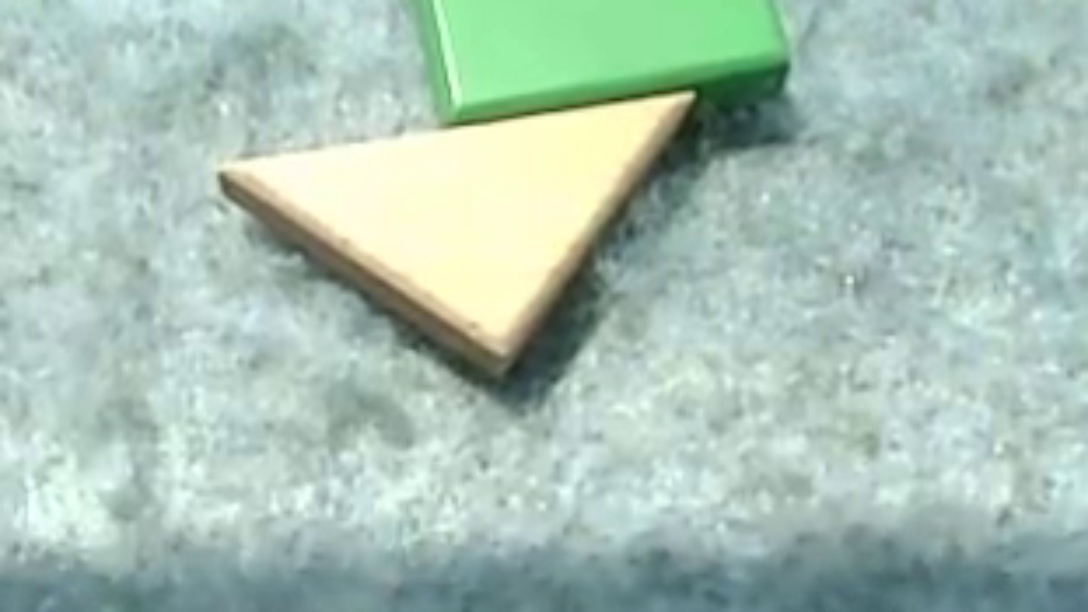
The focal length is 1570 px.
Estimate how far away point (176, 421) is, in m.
0.159
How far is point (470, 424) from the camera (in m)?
0.158
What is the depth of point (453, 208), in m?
0.155
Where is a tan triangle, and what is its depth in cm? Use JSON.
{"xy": [467, 229], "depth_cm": 15.4}
